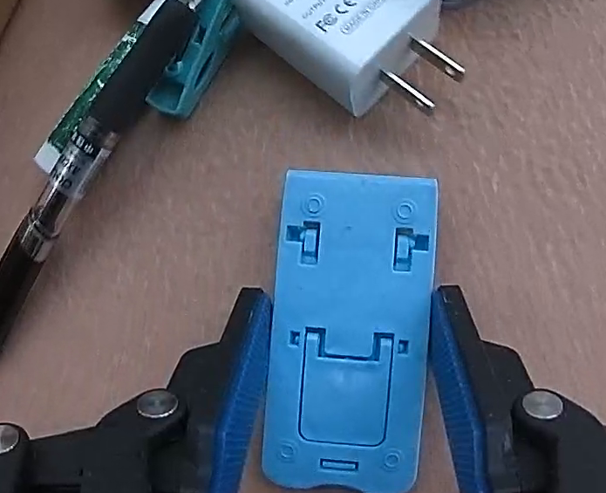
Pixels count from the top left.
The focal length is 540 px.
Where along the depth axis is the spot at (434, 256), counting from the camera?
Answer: 4.8 in
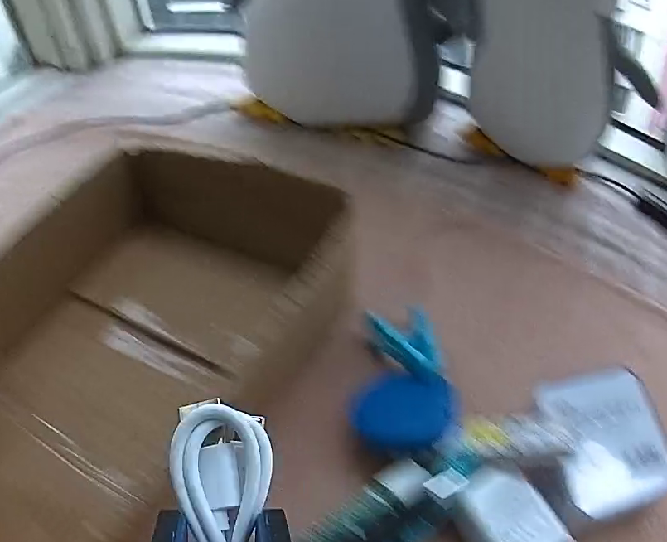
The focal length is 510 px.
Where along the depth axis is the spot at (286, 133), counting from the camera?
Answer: 17.3 in
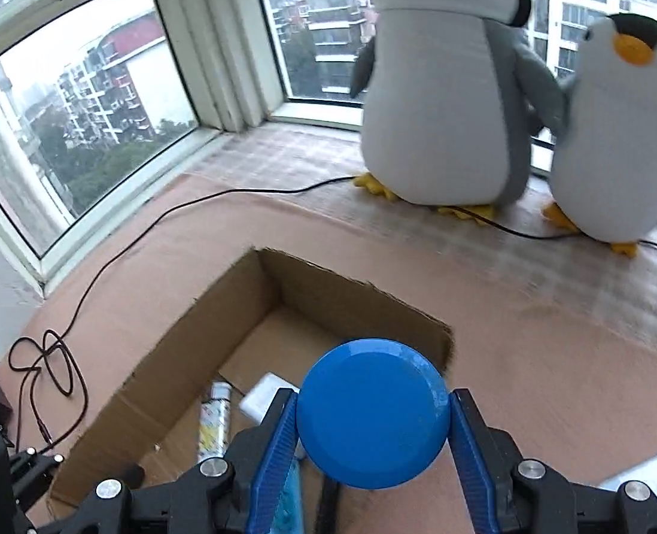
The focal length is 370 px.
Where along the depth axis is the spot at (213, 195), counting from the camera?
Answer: 18.1 in
